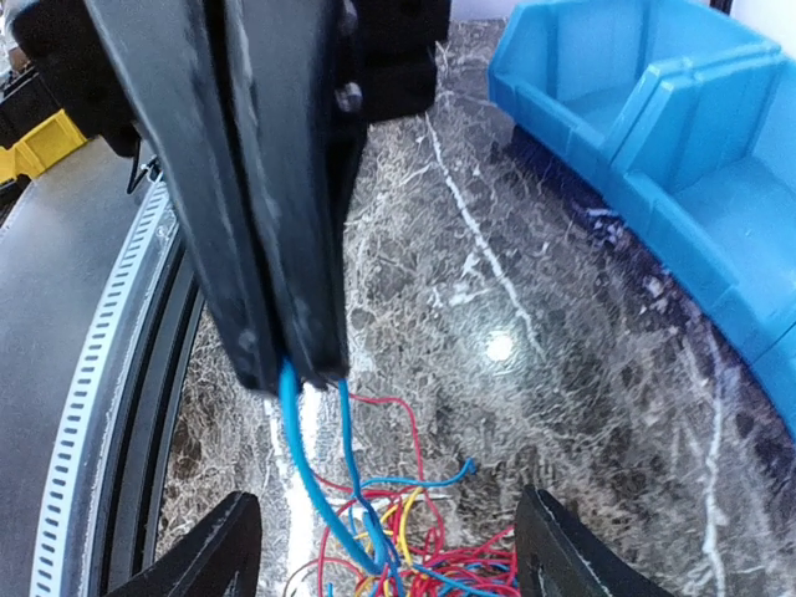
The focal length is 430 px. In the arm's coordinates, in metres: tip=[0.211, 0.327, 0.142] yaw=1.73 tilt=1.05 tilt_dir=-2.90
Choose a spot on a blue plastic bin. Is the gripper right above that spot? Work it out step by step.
Blue plastic bin: pixel (578, 67)
Where the gripper would land: (423, 536)
Error right in the picture ≈ 0.177 m
Error up in the picture ≈ 0.368 m
Picture right, in the arm's axes = (cos(yaw), sin(yaw)) = (cos(1.73), sin(1.73)) = (-0.159, 0.987)
Picture up, in the arm's axes = (-sin(yaw), cos(yaw)) = (-0.987, -0.159)
Move = error right * picture right + error up * picture up = 0.177 * (-0.159, 0.987) + 0.368 * (-0.987, -0.159) = (-0.391, 0.116) m
Goal = tip + move = (0.211, 0.327) + (-0.391, 0.116) = (-0.180, 0.443) m
Distance to move = sqrt((-0.391)^2 + 0.116^2) = 0.408 m
Lined up (within 0.02 m)? 0.408 >= 0.02, so no
